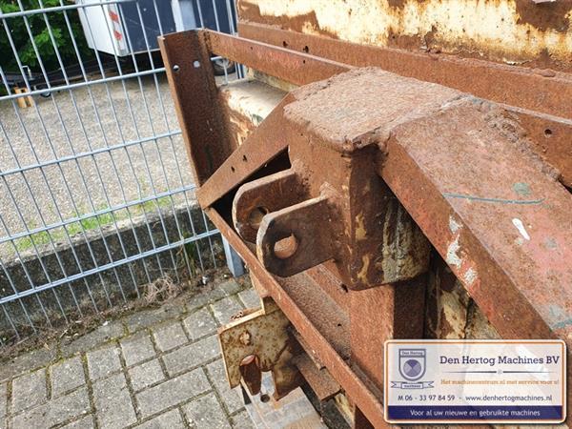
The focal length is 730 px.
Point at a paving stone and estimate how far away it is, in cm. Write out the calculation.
Pixel: (173, 392)
Edges: (139, 406), (206, 377)
Span in pixels = sqrt((206 - 139)**2 + (406 - 377)**2) = 73 px
True span ~ 22.1 cm
Distance from the camera = focal length * true span / span in pixels = 730 * 22.1 / 73 = 221.0 cm
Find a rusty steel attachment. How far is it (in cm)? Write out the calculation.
Pixel: (259, 350)
Edges: (248, 314), (277, 398)
Span in pixels = sqrt((277 - 248)**2 + (398 - 314)**2) = 89 px
True span ~ 18.7 cm
Distance from the camera = focal length * true span / span in pixels = 730 * 18.7 / 89 = 153.4 cm
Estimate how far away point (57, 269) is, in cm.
249.0
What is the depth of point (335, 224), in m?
0.91
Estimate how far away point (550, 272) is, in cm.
76.6
